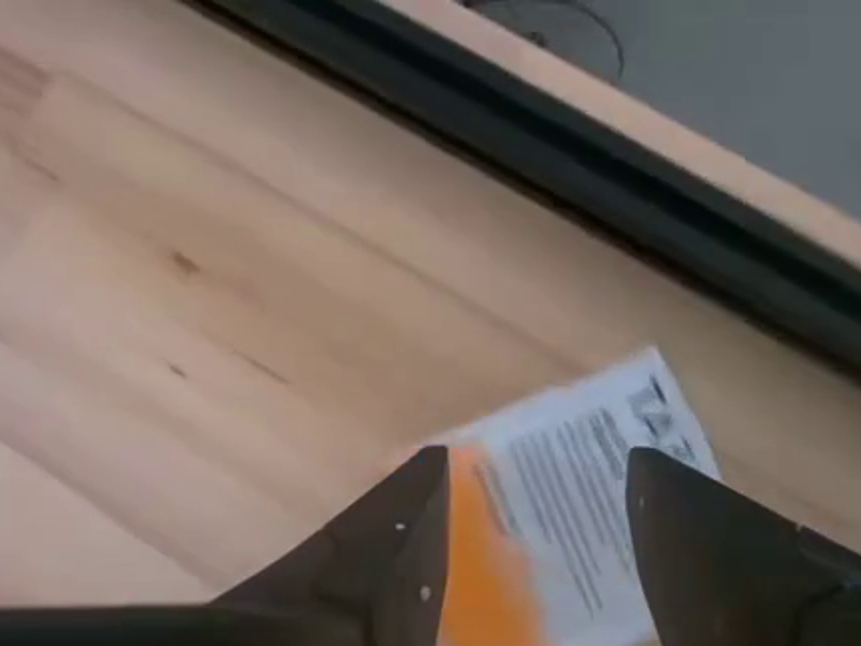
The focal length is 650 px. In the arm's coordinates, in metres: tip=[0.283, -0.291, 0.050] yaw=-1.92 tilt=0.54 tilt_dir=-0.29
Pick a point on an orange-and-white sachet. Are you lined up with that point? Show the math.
Orange-and-white sachet: pixel (550, 525)
Going straight down, the gripper lands at: (535, 476)
Error right in the image ~ 0.004 m
Error up in the image ~ -0.012 m
Image right, in the arm's axes = (cos(yaw), sin(yaw)) = (cos(-1.92), sin(-1.92)) = (-0.342, -0.940)
Image up, in the arm's axes = (-sin(yaw), cos(yaw)) = (0.940, -0.342)
Move = error right * image right + error up * image up = 0.004 * (-0.342, -0.940) + (-0.012) * (0.940, -0.342) = (-0.013, 0.000) m
New position = tip + move = (0.283, -0.291) + (-0.013, 0.000) = (0.270, -0.291) m
Length of the move = sqrt((-0.013)**2 + 0.000**2) = 0.013 m
Lined up (within 0.02 m)? 0.013 < 0.02, so yes
